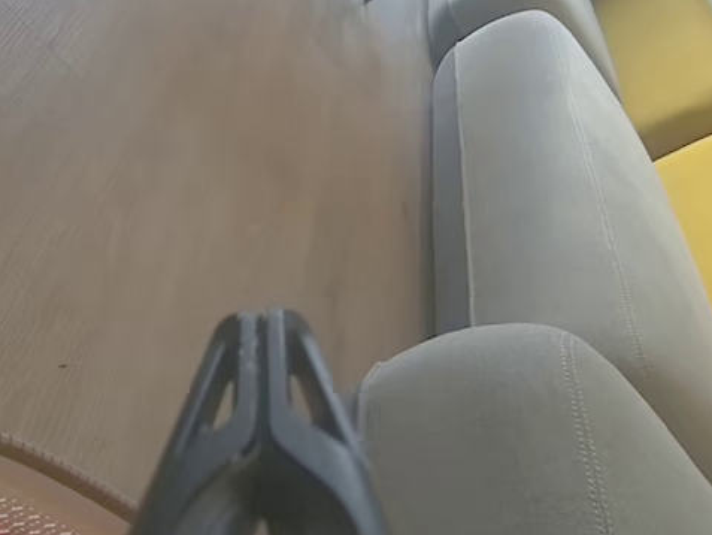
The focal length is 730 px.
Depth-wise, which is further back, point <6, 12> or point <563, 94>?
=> Point <563, 94>, it's more distant.
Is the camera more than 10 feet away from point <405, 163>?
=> no
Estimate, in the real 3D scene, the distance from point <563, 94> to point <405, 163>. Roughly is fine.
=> Roughly 1 foot.
